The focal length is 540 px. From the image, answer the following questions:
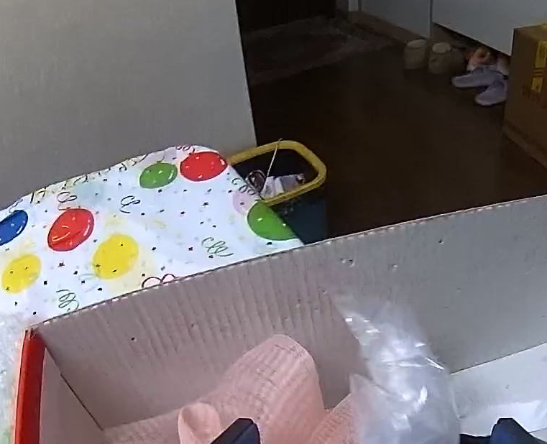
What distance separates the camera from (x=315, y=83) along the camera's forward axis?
2312 millimetres

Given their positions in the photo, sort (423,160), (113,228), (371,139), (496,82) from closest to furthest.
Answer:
(113,228)
(423,160)
(371,139)
(496,82)

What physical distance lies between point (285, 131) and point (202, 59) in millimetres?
842

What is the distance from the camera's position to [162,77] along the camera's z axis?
3.865 ft

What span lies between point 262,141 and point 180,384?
69.84 inches

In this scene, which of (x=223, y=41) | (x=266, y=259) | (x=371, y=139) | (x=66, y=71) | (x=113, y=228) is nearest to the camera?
(x=266, y=259)

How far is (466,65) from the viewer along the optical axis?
88.60 inches

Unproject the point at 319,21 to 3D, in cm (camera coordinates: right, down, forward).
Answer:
(22.0, -113.8, 290.5)

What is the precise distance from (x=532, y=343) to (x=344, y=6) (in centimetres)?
292.8

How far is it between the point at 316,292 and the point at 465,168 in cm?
160.3

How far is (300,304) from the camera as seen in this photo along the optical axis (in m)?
0.218

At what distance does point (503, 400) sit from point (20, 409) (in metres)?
0.229

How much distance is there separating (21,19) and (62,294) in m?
0.841

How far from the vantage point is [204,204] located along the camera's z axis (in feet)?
1.394

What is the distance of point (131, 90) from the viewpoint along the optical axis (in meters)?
1.160

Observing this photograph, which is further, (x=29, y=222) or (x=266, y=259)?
(x=29, y=222)

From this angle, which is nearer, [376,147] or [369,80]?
[376,147]

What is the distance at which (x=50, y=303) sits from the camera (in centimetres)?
36.5

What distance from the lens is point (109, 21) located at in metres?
1.055

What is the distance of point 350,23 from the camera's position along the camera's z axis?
9.409 ft

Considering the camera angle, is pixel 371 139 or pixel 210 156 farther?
pixel 371 139

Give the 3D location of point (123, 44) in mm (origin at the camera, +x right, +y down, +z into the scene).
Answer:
(-333, -387, 1099)

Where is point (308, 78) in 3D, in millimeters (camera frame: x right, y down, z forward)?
(137, -645, 2365)
